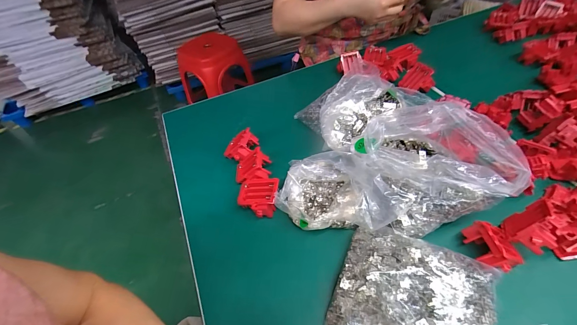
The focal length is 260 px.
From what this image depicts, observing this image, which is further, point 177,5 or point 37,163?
point 37,163

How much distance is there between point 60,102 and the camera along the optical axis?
179.1 centimetres

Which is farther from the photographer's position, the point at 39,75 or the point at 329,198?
the point at 39,75

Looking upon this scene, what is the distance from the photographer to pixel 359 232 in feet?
1.27

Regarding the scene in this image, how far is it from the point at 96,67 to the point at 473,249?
2.26 metres

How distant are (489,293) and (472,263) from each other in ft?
0.12

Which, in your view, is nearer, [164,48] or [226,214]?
[226,214]

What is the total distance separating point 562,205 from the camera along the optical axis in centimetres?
39.4

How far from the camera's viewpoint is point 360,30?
736 mm

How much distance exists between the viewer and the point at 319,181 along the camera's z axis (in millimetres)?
445

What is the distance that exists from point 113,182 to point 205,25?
3.983 ft

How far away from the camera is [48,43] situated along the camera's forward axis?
1.61 metres

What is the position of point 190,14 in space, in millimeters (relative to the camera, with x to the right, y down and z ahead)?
(-617, -930, 1669)

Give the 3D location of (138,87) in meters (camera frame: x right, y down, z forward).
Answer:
(-1.188, -0.595, 2.094)

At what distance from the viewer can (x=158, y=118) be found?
182.7cm

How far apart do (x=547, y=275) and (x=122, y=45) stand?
2.66 m

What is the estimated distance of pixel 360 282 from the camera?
1.086 ft

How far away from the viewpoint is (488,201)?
371 millimetres

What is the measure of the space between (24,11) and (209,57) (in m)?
1.05

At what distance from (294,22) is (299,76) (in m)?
0.15

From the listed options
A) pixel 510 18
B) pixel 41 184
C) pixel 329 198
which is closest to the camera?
pixel 329 198

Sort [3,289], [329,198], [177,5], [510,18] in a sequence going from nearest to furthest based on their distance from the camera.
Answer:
[3,289] → [329,198] → [510,18] → [177,5]

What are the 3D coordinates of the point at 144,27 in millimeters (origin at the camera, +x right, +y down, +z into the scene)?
(-852, -795, 1562)
